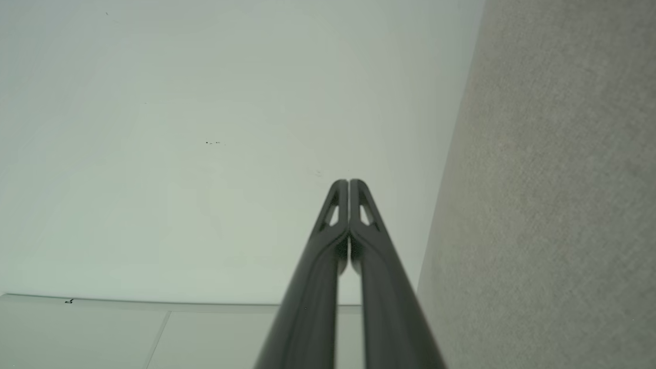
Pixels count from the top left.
(1) depth from camera for point (412, 241)
Solution: Point (412, 241) sits about 87.4 centimetres away.
(2) Camera-to-point (468, 209) range?
Solution: Around 33.1 centimetres.
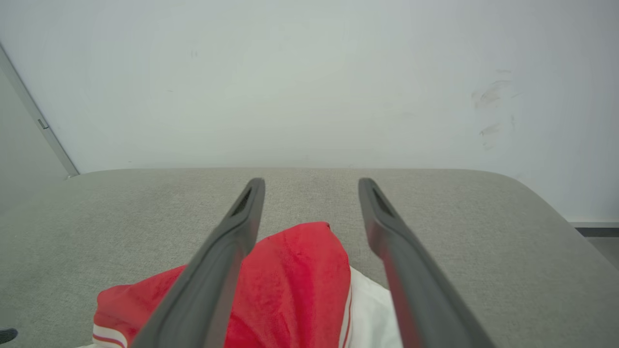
(3) depth from camera for point (160, 81)
Solution: Point (160, 81) sits about 66.4 centimetres away.
(4) Camera-to-point (452, 110) range?
Solution: Around 59.3 centimetres.
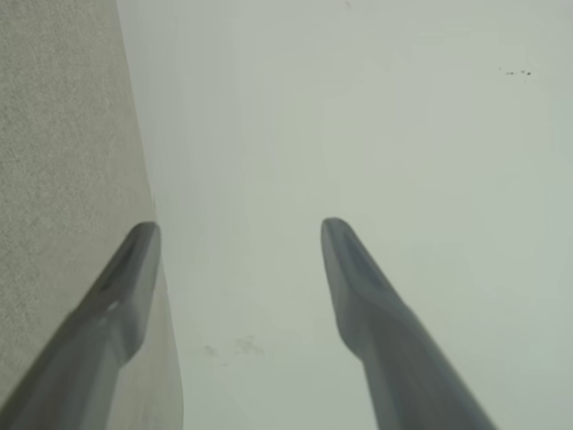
(5) depth from camera for point (561, 130)
Solution: Point (561, 130) sits about 66.3 centimetres away.
(6) Camera-to-point (475, 314) range?
Solution: Around 90.4 centimetres.
